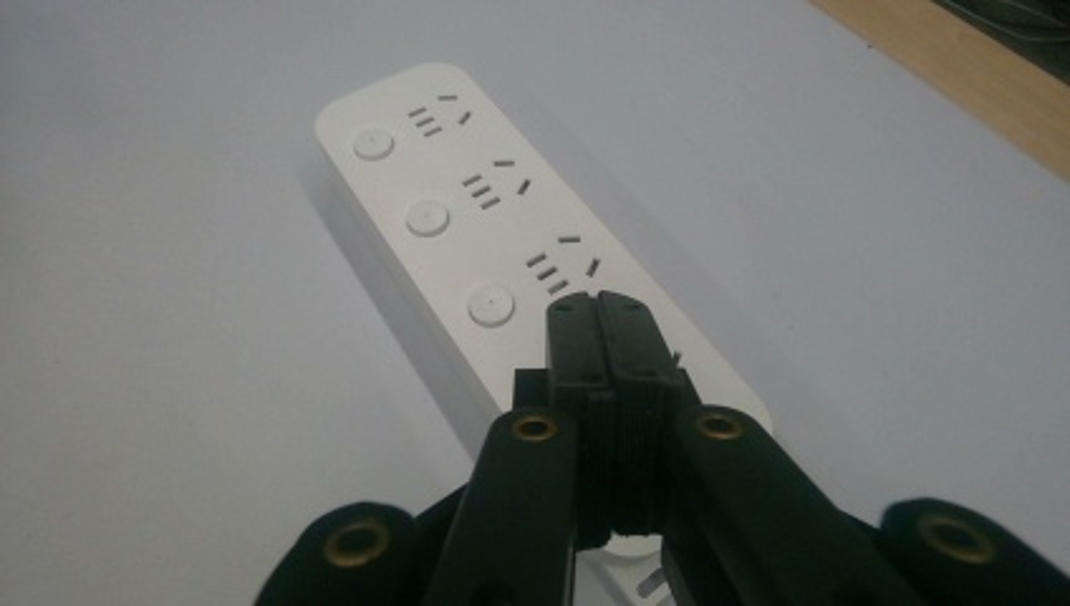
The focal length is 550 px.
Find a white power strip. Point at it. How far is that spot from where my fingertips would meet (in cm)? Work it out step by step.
Where the fingertips would meet: at (577, 334), depth ≈ 11.2 cm
White power strip: at (493, 238), depth ≈ 19.2 cm
Ahead = object depth − fingertip depth = 19.2 − 11.2 = 8.0 cm
Right of the fingertips ≈ -2.3 cm
Down from the fingertips ≈ -2.9 cm
Distance = √(ahead² + right² + down²) = √(8.0² + (-2.3)² + (-2.9)²) = 8.8 cm
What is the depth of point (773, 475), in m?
0.062
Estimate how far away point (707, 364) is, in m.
0.170
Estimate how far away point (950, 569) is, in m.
0.052
